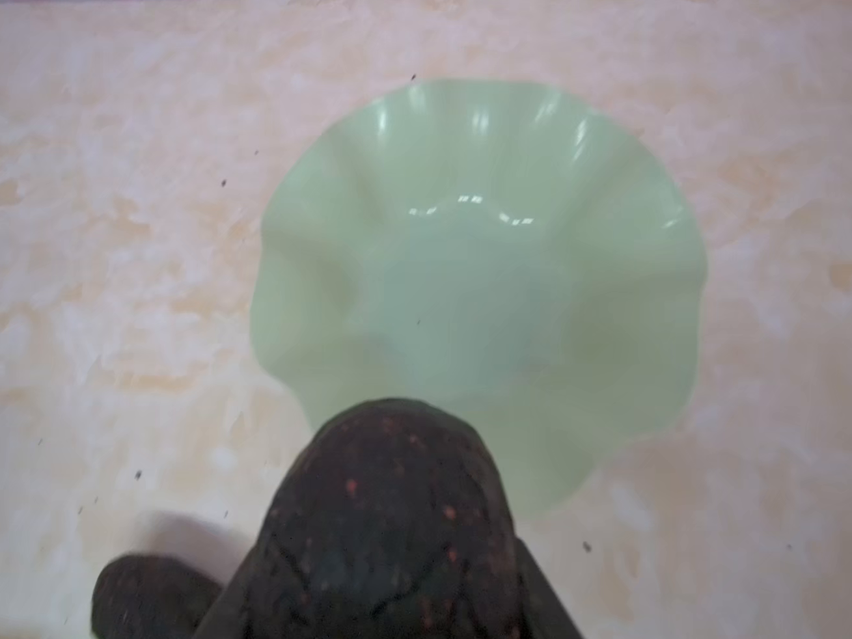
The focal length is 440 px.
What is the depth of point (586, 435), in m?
0.192
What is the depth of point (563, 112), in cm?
25.2
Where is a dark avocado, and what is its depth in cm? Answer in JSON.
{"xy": [389, 489], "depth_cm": 6.7}
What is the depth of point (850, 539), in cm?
21.4
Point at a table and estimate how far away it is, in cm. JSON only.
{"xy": [29, 264], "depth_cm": 32.9}
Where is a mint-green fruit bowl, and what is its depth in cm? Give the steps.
Location: (603, 333)
Edges: (278, 186), (696, 370)
Apparent size = √((696 - 278)² + (370 - 186)²) = 457 px
True size ≈ 22.6 cm
Depth = focal length × true size / apparent size = 440 × 22.6 / 457 = 21.8 cm
